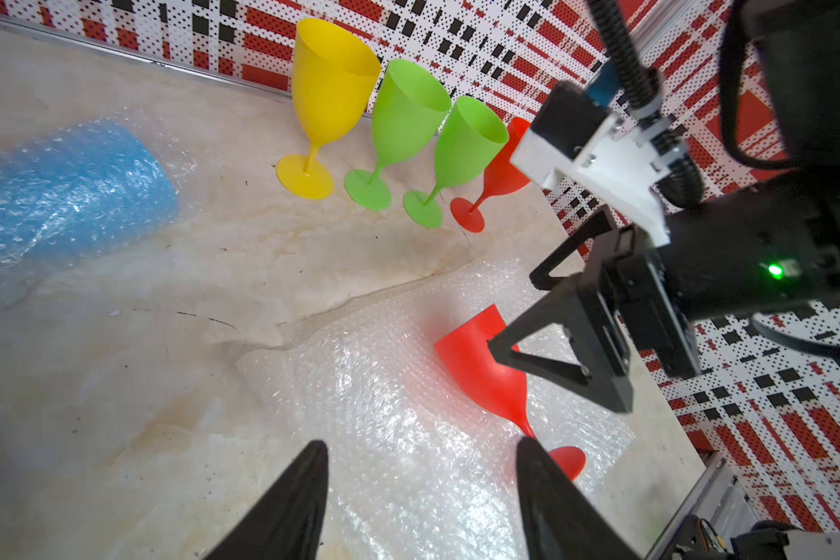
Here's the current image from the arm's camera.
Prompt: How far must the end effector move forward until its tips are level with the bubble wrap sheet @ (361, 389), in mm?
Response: For the fingertips to be even with the bubble wrap sheet @ (361, 389), the arm must advance 174 millimeters.

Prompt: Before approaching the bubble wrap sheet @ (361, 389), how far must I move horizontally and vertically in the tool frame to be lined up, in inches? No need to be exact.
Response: Aligning the claw with the bubble wrap sheet @ (361, 389) in the tool frame takes 2 inches left and 6 inches down.

